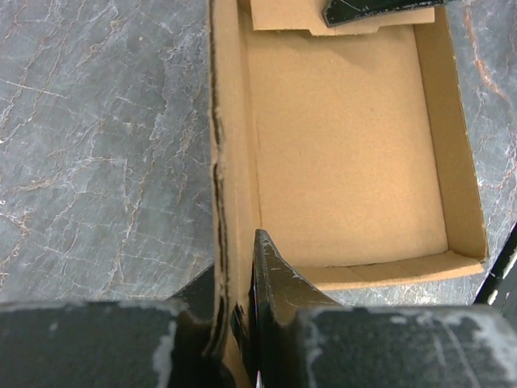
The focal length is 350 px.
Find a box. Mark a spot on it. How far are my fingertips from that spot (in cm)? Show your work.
Where the fingertips would meet: pixel (250, 238), depth ~ 14.9 cm
Box: pixel (343, 173), depth ~ 23.4 cm
Ahead = object depth - fingertip depth = 23.4 - 14.9 = 8.5 cm
Right of the fingertips ~ 6.1 cm
Down from the fingertips ~ -3.3 cm
Distance = sqrt(ahead**2 + right**2 + down**2) = sqrt(8.5**2 + 6.1**2 + (-3.3)**2) = 11.0 cm
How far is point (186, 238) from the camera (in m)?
0.232
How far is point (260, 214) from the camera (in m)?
0.232
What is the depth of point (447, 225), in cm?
23.1
